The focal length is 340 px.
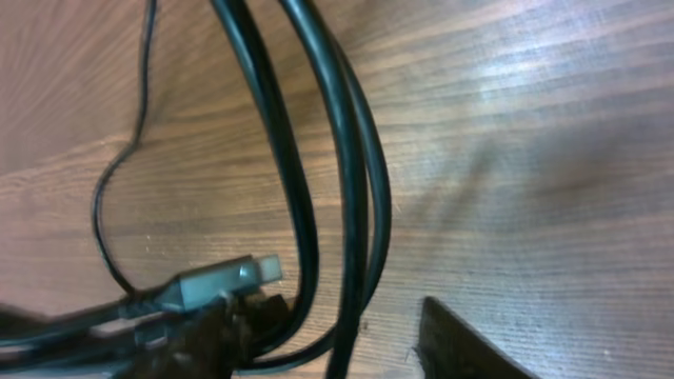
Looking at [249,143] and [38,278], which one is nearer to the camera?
[249,143]

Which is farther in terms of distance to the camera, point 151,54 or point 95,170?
point 95,170

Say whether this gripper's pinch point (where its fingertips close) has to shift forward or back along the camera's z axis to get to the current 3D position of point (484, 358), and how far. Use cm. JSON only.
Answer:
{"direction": "back", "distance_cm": 3.3}

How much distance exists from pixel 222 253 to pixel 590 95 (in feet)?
0.70

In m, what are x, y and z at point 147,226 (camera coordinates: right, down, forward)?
(-0.145, 0.030, 0.265)

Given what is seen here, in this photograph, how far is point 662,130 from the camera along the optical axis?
116 mm

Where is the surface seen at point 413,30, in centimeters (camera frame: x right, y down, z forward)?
(3.5, -7.0, 15.0)

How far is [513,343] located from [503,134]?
0.09 meters

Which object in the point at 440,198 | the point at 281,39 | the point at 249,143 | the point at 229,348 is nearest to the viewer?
the point at 229,348

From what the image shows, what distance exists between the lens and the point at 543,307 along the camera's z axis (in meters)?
0.14

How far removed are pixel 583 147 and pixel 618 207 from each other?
2.5 cm

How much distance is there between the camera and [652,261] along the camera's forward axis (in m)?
0.12

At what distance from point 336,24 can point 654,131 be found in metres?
0.13

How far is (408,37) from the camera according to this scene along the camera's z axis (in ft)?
0.50

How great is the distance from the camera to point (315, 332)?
20.0 centimetres

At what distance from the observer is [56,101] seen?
0.998 feet

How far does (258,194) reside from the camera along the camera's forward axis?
0.21 m

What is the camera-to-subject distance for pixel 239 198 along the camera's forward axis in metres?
0.21

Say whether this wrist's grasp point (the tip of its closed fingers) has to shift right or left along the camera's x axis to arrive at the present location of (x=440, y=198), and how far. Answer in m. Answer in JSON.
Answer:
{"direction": "right", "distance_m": 0.049}

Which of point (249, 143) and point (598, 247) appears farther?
point (249, 143)

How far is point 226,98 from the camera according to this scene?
0.21m

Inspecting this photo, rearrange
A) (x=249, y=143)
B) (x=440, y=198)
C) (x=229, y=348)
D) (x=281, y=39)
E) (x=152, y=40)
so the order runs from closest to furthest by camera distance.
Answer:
(x=229, y=348)
(x=440, y=198)
(x=281, y=39)
(x=249, y=143)
(x=152, y=40)

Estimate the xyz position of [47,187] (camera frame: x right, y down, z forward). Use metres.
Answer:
(-0.284, 0.000, 0.336)

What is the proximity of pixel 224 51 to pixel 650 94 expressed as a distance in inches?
7.87

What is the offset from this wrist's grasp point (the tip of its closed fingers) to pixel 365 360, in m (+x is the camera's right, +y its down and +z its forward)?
(0.018, 0.060, 0.092)

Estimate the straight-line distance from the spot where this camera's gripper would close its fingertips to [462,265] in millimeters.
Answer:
84

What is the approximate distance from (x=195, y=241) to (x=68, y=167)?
0.17m
